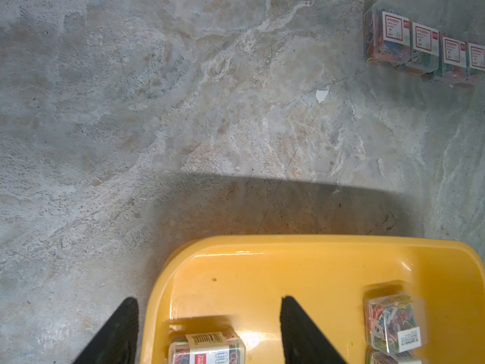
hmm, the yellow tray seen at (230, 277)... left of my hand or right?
Confirmed: right.
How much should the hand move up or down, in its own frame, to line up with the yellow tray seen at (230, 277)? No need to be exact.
Shift 0.11 m down.
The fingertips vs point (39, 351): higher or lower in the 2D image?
The fingertips are higher in the 2D image.
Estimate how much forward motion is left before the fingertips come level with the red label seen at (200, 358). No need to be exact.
It's 0.05 m.
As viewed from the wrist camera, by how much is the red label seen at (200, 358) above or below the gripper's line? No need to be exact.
Approximately 0.13 m down.
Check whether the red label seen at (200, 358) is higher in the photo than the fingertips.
No.
